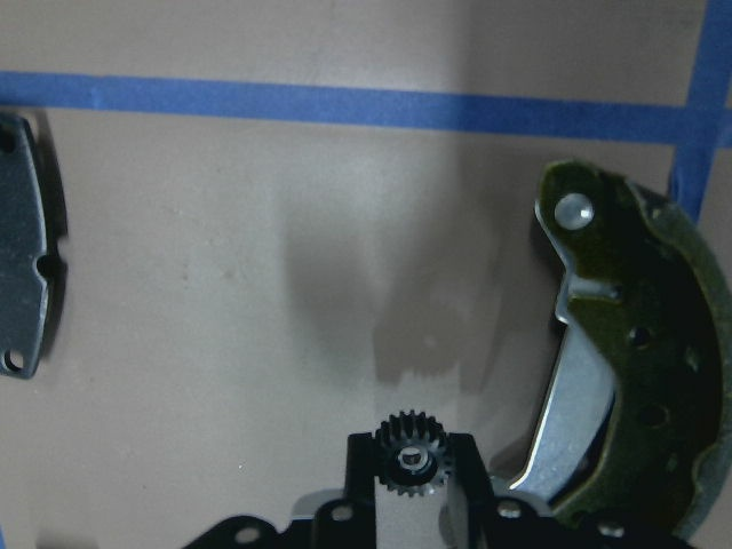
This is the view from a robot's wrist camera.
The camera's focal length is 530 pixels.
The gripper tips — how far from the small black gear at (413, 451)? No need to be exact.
about 2 cm

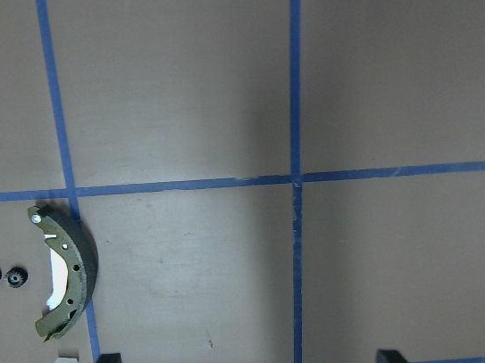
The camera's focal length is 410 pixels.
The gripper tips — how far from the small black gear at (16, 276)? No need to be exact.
about 38 cm

